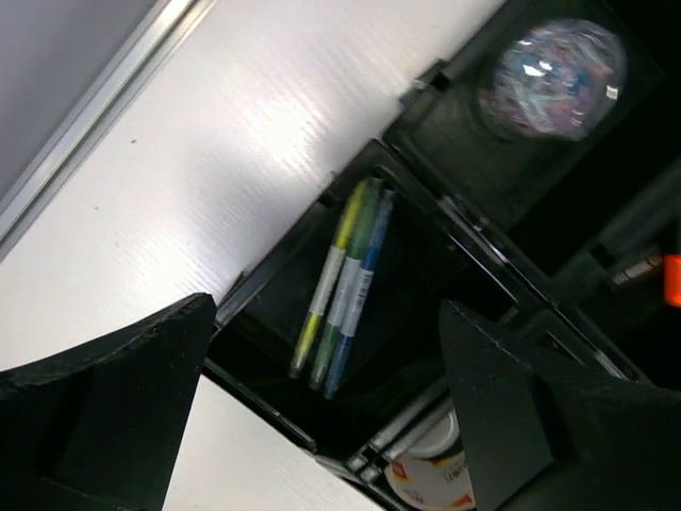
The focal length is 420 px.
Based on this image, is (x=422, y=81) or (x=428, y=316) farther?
(x=428, y=316)

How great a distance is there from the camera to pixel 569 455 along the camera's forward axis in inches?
2.52

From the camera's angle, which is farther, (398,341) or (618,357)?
(398,341)

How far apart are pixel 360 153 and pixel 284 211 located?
0.096 meters

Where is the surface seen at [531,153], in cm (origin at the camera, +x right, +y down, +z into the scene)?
(12.2, -6.8, 26.6)

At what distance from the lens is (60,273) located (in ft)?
0.935

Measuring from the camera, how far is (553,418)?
0.225ft

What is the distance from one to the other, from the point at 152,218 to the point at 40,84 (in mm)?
99

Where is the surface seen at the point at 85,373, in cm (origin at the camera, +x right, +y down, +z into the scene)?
(-4.9, 2.2, 7.9)

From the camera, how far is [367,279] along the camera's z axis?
275mm

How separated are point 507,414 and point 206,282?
0.236 meters

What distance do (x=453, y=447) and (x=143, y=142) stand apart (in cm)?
29.8

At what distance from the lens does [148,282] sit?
286 millimetres

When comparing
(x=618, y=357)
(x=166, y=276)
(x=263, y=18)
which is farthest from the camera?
(x=166, y=276)

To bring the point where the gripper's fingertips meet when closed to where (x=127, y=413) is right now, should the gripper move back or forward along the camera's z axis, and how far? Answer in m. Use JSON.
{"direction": "back", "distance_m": 0.057}

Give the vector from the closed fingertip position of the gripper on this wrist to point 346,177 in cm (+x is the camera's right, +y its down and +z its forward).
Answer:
(0.9, -5.4, 4.3)

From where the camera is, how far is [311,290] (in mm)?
286

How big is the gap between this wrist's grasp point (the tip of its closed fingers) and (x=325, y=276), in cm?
12.6

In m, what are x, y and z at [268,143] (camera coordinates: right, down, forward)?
(-0.045, -0.073, 0.264)

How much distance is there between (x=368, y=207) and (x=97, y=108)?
7.15 inches

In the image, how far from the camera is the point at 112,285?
0.287m

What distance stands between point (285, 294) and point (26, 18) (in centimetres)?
20.9

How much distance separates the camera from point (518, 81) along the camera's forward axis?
0.207 meters

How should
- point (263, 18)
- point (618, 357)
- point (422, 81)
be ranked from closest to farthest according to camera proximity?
1. point (422, 81)
2. point (618, 357)
3. point (263, 18)

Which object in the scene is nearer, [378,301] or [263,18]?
[263,18]

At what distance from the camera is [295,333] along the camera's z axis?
0.295 metres

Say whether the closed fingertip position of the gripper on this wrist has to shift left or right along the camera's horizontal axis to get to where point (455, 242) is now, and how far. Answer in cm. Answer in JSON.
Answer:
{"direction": "right", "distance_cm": 6.2}
